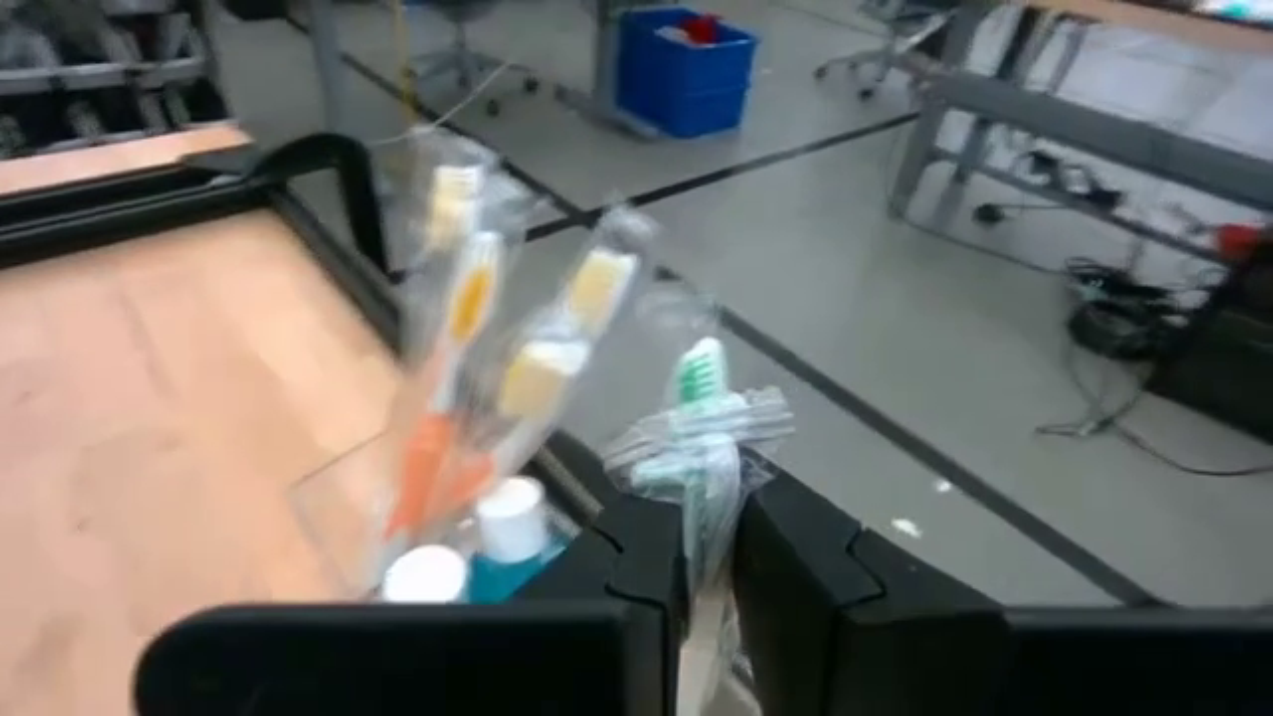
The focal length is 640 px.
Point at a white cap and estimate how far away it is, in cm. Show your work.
Position in the image: (510, 514)
Edge pixels: (507, 480), (517, 561)
Span in the image = √((517 − 507)² + (561 − 480)²) = 82 px
Physical span ≈ 2.6 cm
Depth = focal length × physical span / span in the image = 640 × 2.6 / 82 = 20.3 cm
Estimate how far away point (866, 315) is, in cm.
196.4
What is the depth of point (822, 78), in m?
3.696
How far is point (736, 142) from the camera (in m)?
2.903
